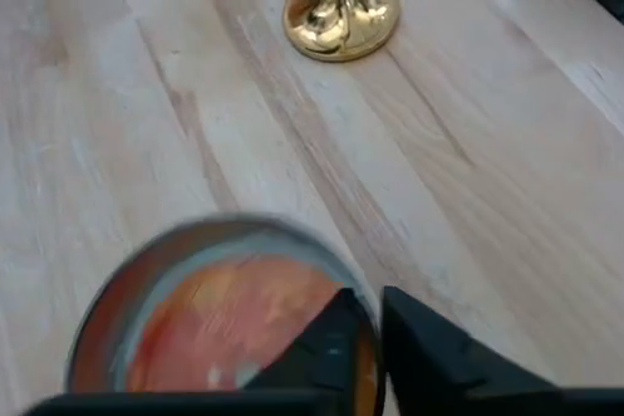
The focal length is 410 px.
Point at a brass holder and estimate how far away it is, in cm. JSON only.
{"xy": [337, 29], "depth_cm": 22.7}
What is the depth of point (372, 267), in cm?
18.9
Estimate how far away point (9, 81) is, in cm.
25.5
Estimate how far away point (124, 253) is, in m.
0.205
